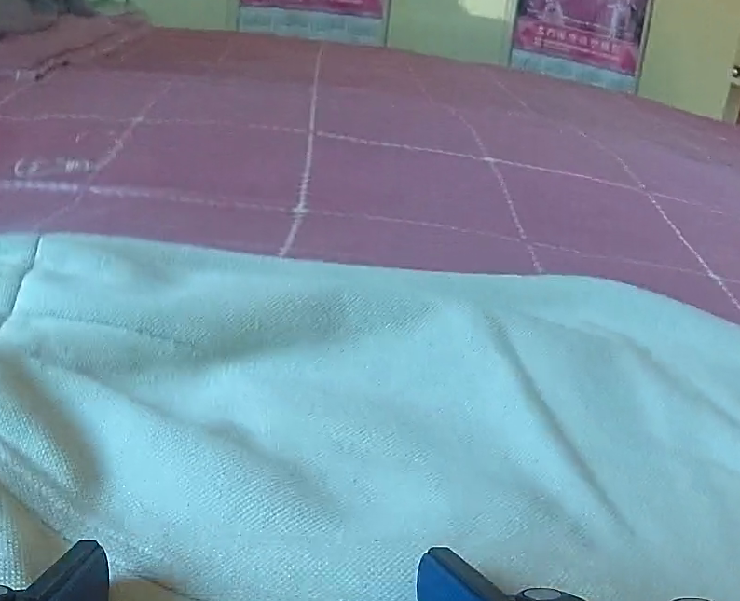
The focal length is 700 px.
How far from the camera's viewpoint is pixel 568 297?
1.233 ft

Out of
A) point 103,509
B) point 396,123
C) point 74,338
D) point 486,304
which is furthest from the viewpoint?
point 396,123

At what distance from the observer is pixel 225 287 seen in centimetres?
28.7

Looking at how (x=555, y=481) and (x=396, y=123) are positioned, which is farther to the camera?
(x=396, y=123)

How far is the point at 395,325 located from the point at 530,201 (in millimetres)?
312

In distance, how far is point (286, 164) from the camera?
565mm

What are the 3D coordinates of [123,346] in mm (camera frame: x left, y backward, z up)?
(88, -239, -15)

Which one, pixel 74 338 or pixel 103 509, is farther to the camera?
pixel 74 338

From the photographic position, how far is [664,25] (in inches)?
81.27

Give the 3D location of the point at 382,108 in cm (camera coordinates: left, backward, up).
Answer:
(-1.8, -76.5, 21.5)

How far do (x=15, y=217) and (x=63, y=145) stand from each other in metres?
0.157

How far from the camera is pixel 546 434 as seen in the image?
0.270 meters

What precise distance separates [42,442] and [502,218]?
16.40 inches

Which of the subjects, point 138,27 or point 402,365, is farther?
point 138,27

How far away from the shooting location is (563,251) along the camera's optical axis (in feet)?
1.653

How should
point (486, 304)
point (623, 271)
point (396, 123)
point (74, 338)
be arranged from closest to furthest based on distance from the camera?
point (74, 338), point (486, 304), point (623, 271), point (396, 123)

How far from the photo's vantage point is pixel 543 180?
63.7cm

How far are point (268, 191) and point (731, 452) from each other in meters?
0.360

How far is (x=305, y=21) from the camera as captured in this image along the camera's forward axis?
2003mm

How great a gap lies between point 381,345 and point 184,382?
0.313 ft

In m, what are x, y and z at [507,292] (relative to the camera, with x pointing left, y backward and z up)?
(-0.073, -0.369, 0.005)

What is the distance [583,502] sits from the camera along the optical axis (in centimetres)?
24.0

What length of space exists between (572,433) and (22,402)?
209 millimetres
